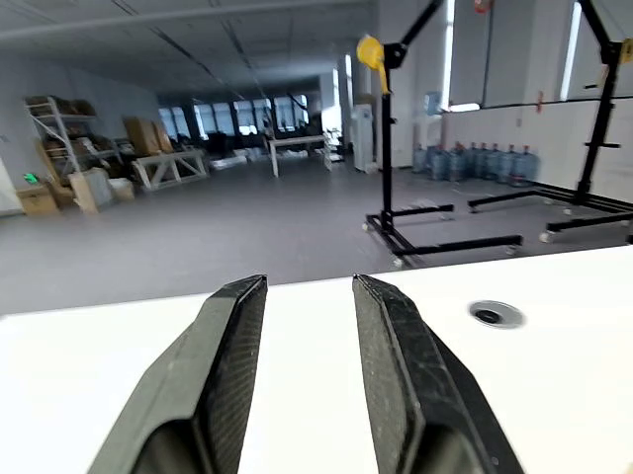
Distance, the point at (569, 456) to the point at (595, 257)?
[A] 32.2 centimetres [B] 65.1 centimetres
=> A
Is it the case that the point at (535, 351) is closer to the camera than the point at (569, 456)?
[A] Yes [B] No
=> B
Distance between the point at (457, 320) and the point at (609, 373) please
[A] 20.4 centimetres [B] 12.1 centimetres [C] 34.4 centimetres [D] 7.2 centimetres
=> B
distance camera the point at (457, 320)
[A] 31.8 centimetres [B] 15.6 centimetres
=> A
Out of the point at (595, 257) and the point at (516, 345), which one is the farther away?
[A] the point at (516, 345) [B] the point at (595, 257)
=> B
